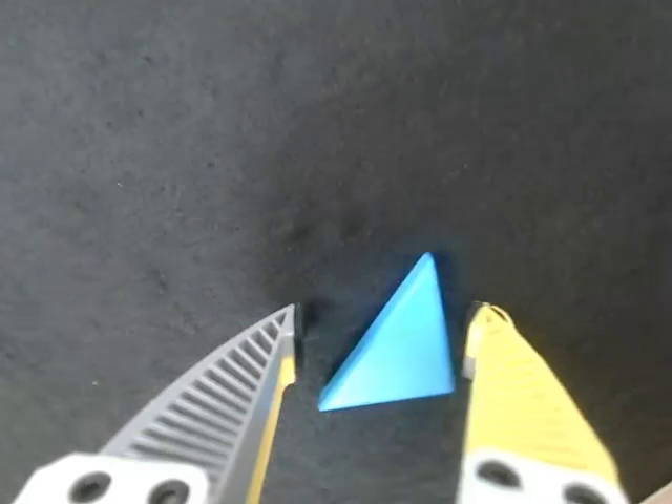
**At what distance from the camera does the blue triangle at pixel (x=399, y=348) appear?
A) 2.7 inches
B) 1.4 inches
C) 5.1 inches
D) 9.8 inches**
C

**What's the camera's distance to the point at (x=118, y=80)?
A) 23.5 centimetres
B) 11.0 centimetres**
B

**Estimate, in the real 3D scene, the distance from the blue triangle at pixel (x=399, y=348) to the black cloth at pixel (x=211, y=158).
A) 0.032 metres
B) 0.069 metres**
B

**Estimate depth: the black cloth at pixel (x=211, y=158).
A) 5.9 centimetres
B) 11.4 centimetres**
B

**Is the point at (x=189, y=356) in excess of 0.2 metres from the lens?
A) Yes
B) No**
B

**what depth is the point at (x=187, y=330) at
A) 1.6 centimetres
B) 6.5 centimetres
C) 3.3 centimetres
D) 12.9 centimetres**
D

